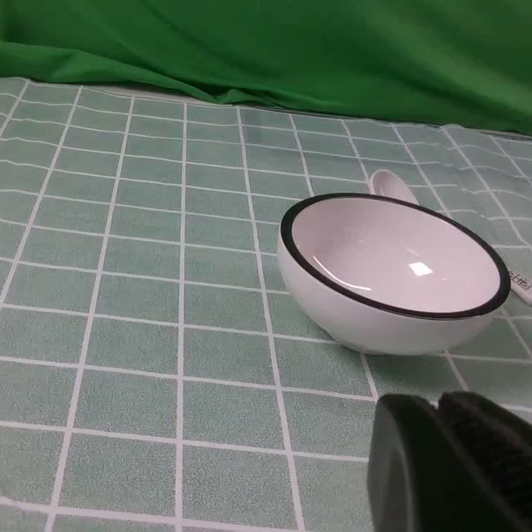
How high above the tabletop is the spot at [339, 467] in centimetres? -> About 0.0 centimeters
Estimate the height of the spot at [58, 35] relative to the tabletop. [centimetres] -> About 3.6 centimeters
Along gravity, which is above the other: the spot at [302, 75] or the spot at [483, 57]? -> The spot at [483, 57]
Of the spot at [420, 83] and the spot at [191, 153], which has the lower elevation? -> The spot at [191, 153]
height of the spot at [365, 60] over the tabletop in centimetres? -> About 4.7 centimeters
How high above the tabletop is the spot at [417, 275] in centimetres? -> About 2.7 centimeters
